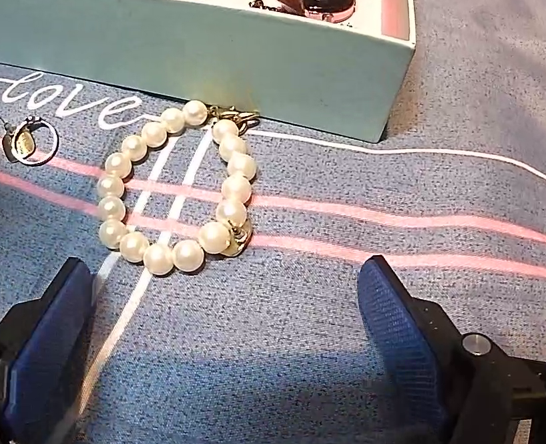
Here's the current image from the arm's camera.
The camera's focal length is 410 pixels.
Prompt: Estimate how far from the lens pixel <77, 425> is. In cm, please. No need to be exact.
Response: Around 10 cm

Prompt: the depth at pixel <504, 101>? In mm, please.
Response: Around 166 mm

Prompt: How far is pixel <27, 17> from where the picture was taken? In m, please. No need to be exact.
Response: Around 0.13 m

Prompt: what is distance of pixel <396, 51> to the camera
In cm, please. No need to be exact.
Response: Around 12 cm

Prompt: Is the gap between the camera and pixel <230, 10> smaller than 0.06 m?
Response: Nope

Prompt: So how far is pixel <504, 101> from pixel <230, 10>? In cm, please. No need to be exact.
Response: Around 13 cm

